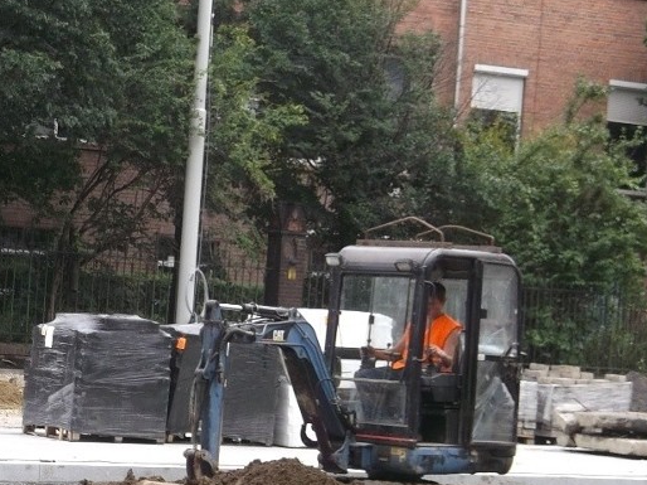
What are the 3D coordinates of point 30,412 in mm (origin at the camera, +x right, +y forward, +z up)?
(-3435, 18152, -1995)

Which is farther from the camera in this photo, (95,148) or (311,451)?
(95,148)

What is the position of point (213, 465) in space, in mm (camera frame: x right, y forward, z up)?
(-861, 12133, -1742)

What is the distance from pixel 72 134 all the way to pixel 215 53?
11.1 ft

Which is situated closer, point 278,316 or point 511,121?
point 278,316

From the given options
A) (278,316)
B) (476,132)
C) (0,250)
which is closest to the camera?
(278,316)

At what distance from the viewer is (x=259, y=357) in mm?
18394

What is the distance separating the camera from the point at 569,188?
1222 inches

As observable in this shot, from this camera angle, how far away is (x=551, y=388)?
22801mm

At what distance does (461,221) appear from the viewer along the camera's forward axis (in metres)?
31.3

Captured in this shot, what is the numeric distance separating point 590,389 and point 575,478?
21.0 feet

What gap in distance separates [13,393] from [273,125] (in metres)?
8.97

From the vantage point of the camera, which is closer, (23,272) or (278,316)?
(278,316)

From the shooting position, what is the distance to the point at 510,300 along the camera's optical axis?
43.7ft

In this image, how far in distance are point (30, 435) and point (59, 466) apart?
149 inches

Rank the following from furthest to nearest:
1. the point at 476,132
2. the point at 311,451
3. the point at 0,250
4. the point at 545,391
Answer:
the point at 476,132, the point at 0,250, the point at 545,391, the point at 311,451

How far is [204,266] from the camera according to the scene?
1101 inches

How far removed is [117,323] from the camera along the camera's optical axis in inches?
699

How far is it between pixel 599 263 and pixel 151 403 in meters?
15.5

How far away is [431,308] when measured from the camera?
1283cm

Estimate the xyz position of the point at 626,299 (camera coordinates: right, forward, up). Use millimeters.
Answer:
(6073, 31476, -1138)

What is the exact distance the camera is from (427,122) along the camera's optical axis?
103 feet

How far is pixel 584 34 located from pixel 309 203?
10200 mm
